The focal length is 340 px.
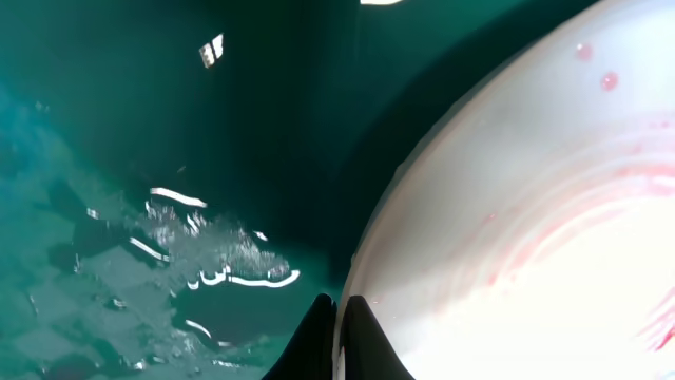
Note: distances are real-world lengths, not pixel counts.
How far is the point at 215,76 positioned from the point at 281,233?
0.141 ft

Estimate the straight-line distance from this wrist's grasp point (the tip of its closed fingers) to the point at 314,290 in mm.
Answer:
12

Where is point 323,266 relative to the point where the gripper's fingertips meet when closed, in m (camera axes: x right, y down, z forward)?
(-0.004, -0.012, 0.004)

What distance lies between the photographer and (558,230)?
0.102 m

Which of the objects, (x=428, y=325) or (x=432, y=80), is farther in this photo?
(x=428, y=325)

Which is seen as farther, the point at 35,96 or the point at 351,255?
the point at 351,255

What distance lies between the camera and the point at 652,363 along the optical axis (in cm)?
13.9

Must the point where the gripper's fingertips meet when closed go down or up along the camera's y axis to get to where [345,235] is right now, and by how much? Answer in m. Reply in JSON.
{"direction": "up", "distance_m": 0.021}

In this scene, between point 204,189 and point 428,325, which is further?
point 428,325

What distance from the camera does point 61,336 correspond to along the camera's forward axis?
0.333 feet

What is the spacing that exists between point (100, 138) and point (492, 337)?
0.130m

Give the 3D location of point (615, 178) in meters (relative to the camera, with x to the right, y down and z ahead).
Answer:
(0.079, -0.004, 0.097)

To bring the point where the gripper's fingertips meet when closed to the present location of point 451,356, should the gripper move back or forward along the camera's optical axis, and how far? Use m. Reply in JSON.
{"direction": "forward", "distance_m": 0.023}

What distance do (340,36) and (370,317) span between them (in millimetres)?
63

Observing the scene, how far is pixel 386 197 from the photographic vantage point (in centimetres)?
9.1

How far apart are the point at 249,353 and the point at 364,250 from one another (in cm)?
5.5

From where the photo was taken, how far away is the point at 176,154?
0.267 feet

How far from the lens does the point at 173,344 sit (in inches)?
4.25

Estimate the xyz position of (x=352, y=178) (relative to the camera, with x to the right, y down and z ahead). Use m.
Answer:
(0.003, -0.003, 0.087)

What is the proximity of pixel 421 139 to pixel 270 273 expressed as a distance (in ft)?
0.186

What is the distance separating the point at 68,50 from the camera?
0.227ft

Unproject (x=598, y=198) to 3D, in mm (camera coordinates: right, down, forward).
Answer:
(76, 2, 99)

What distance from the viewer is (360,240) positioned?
9.5cm

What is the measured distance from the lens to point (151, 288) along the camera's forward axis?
0.320 ft

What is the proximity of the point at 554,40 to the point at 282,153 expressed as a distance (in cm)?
6.9
